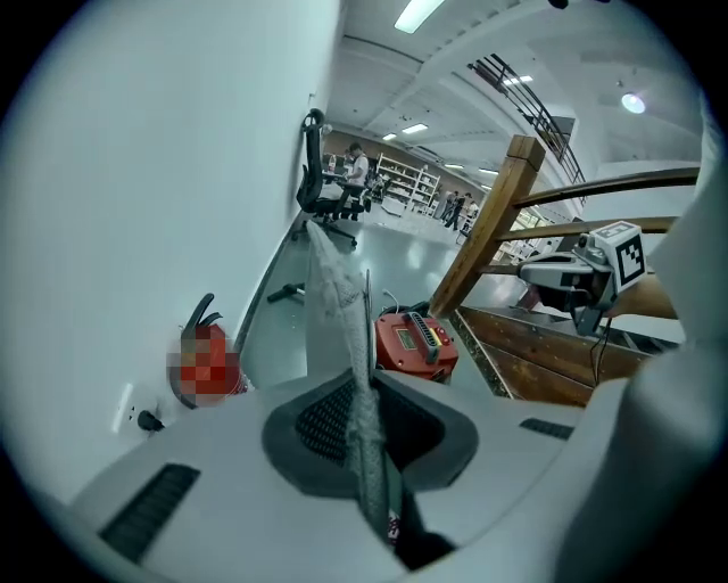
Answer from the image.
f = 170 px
From where the camera stands, is the spot at pixel (299, 268) or the spot at pixel (362, 255) closer?
The spot at pixel (299, 268)
Relative to the camera, is the spot at pixel (264, 300) farther off than the spot at pixel (295, 354)? Answer yes or no.
Yes
Depth of the spot at pixel (238, 169) from the viewer in centimetres? A rough figure will do.
42 centimetres
